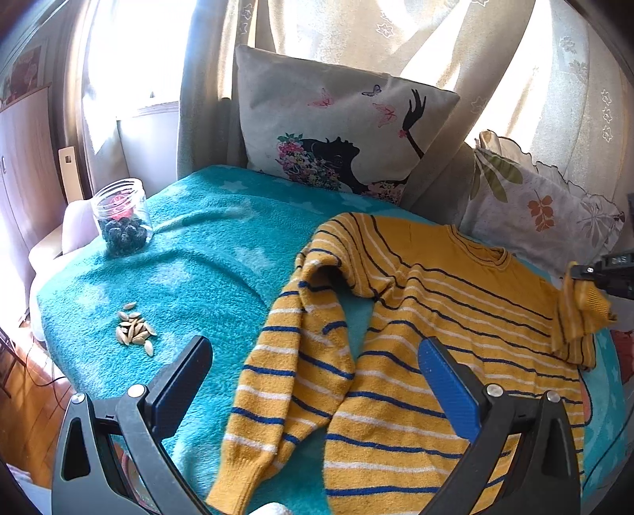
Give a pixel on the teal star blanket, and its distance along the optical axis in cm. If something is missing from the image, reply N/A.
(198,258), 28 centimetres
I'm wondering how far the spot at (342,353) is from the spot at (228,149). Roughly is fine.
around 55 centimetres
